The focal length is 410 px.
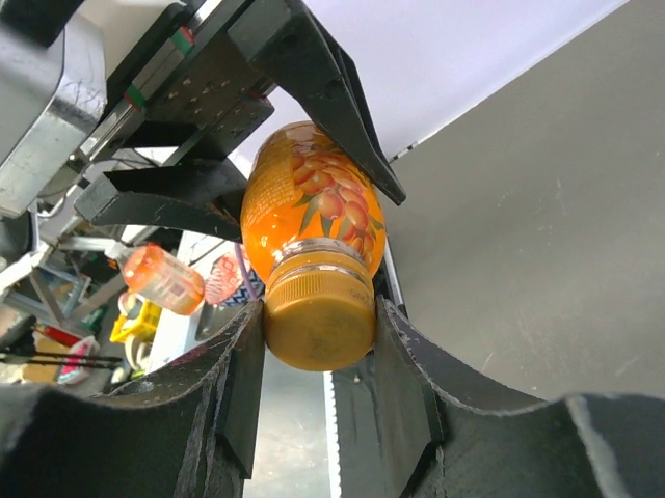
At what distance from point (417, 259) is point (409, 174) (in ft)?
0.566

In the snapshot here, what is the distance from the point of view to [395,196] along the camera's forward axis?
200mm

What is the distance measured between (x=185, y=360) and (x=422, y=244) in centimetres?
48.3

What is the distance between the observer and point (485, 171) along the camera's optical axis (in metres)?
0.542

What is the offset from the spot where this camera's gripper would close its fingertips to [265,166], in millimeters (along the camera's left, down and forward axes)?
(26, -58, 31)

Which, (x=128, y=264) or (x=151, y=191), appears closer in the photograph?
(x=151, y=191)

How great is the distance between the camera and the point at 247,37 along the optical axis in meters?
0.115

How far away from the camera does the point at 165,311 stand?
92.9cm

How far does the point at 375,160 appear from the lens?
0.595 ft

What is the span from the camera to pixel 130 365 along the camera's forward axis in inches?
95.90

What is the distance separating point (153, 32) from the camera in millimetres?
117

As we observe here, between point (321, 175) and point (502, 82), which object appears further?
point (502, 82)

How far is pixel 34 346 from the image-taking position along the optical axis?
2.384 metres

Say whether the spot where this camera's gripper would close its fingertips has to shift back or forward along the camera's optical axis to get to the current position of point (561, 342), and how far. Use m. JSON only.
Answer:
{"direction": "forward", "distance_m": 0.217}

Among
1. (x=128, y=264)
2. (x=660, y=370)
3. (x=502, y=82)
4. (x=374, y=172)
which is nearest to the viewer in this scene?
(x=374, y=172)

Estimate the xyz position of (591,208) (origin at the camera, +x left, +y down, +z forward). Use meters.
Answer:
(-0.268, -0.046, 0.417)

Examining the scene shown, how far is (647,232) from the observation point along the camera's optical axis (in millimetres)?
369

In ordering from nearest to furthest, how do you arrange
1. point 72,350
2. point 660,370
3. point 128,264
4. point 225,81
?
1. point 225,81
2. point 660,370
3. point 128,264
4. point 72,350

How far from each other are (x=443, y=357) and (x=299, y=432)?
45.5cm

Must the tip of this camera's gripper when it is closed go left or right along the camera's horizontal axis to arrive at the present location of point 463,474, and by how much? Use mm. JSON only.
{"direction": "right", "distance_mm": 22}

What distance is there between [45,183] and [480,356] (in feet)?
1.319

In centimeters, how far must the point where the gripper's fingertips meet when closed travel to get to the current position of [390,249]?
43.9

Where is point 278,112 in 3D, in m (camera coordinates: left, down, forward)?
(0.093, -0.244, 0.708)

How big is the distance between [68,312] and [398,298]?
3.485 meters

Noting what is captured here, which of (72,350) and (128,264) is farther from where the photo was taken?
(72,350)

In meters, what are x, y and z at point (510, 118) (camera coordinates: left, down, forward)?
(-0.250, -0.188, 0.567)

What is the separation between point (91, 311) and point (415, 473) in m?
3.910
